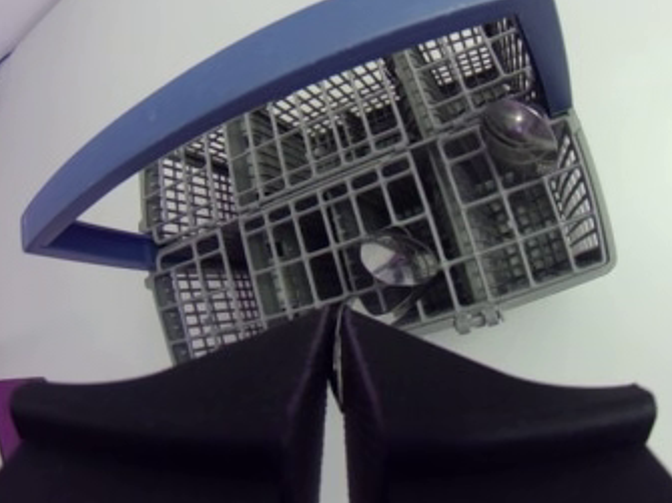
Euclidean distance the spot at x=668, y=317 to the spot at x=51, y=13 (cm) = 86.9
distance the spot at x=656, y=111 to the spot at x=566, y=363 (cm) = 17.5
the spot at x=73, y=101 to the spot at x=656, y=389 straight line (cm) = 66.4
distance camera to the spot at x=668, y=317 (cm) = 22.9
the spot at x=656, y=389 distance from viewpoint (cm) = 22.9
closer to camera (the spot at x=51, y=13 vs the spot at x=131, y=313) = spot at x=131, y=313
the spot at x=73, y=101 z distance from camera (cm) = 49.3
